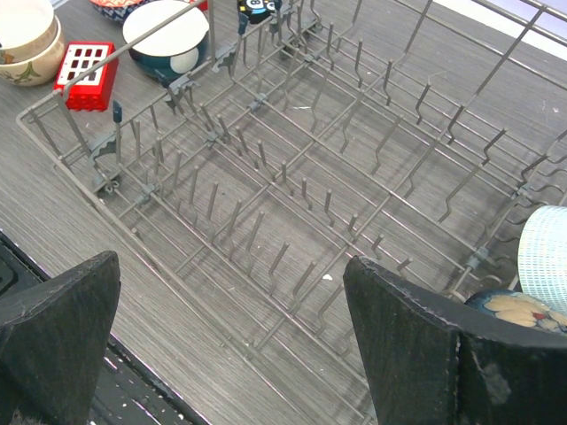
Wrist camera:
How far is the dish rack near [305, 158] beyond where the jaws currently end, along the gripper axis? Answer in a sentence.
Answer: The dish rack lies ahead of the gripper tips, along the gripper axis, by 29.1 cm.
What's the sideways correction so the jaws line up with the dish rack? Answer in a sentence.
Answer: To be in line with the dish rack, the fingertips should slide 8.9 cm right.
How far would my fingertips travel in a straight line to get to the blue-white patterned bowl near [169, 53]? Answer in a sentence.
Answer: Right now, the blue-white patterned bowl near [169, 53] is 41.5 cm from the gripper tips.
